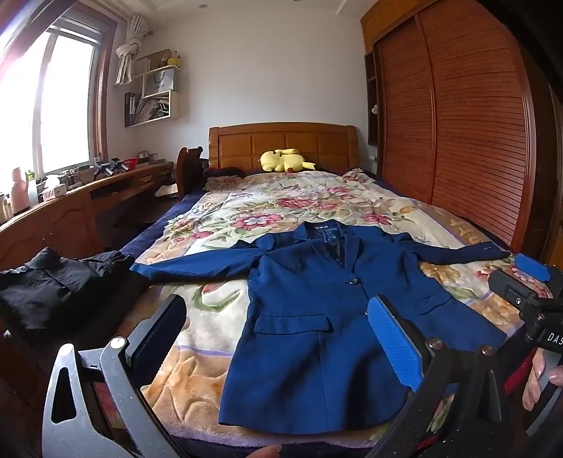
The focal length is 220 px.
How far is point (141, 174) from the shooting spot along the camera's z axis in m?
1.424

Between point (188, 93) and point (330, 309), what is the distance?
7.426 ft

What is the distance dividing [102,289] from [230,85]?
2.091 meters

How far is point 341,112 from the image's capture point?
1.809 meters

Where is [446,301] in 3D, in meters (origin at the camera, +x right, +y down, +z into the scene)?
(0.369, 0.137, 0.345)

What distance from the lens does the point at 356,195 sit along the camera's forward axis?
122.1 centimetres

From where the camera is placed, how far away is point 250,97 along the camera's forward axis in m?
1.746

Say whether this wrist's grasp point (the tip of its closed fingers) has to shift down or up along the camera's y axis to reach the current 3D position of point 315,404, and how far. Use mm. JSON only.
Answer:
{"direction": "down", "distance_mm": 169}

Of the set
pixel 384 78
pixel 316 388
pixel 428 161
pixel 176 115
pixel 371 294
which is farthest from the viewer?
pixel 176 115

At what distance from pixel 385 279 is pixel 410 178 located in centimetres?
116.1

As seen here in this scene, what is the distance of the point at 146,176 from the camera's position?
4.874 ft

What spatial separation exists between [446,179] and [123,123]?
266.0cm

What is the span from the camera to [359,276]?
1.604 feet

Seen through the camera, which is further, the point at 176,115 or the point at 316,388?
the point at 176,115

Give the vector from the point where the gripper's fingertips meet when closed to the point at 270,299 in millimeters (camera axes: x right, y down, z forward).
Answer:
(-11, 89, 291)

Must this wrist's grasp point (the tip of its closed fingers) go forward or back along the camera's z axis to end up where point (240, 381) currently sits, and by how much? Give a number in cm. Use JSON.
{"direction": "forward", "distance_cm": 11.1}

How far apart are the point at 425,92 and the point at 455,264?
1.117 meters

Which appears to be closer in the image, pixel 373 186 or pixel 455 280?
pixel 455 280

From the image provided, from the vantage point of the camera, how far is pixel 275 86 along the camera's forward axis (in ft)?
5.615

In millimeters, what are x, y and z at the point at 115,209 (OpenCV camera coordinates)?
(-1119, -200, 1203)

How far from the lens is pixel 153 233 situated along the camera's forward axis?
773 mm

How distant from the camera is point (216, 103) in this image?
5.756 feet

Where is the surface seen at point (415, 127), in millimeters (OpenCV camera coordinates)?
(929, -733, 1082)

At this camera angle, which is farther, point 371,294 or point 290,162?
point 290,162

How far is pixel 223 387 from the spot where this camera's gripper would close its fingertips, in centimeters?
20.3

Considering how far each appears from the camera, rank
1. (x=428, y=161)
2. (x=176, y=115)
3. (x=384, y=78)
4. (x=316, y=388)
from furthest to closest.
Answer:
(x=176, y=115) → (x=384, y=78) → (x=428, y=161) → (x=316, y=388)

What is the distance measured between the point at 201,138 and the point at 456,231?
6.974ft
